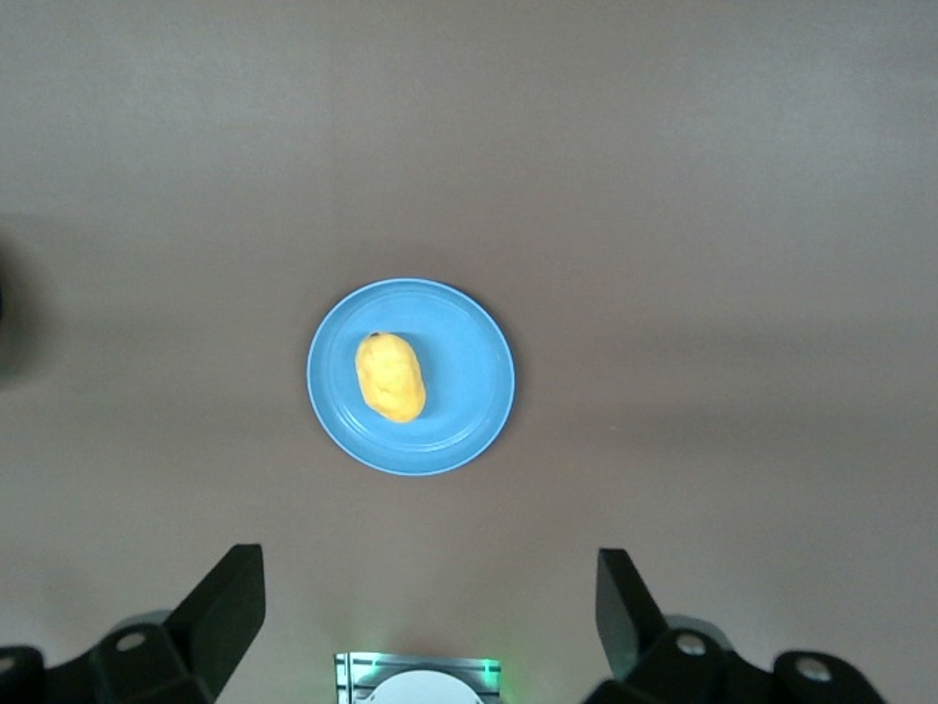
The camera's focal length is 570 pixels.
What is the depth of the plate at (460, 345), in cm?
55.1
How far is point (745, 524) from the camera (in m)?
0.597
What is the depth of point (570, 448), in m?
0.579
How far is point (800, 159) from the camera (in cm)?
49.4
